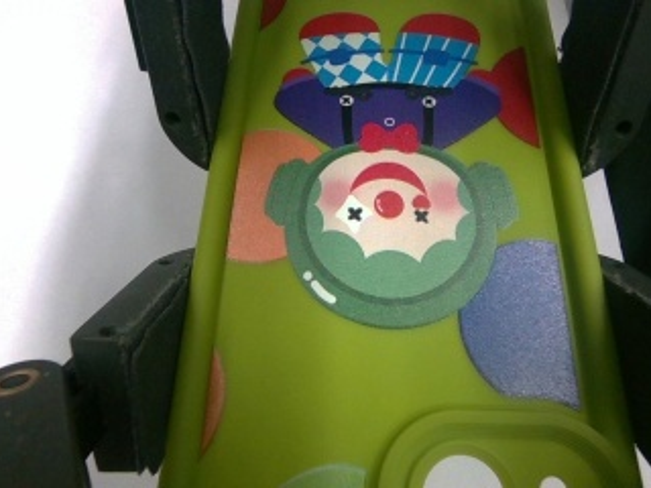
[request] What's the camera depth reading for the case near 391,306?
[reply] 73 millimetres.
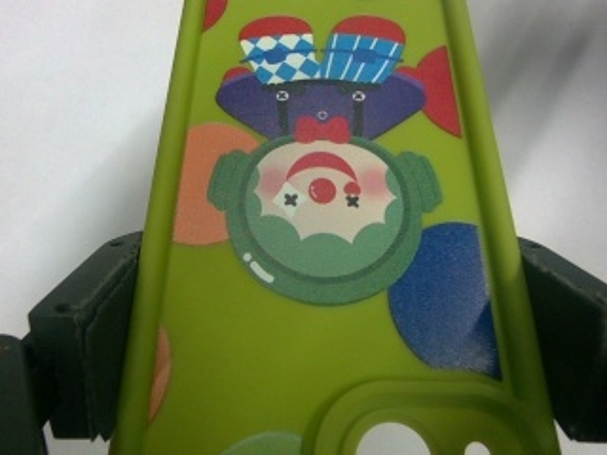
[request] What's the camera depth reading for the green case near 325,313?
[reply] 72 millimetres.
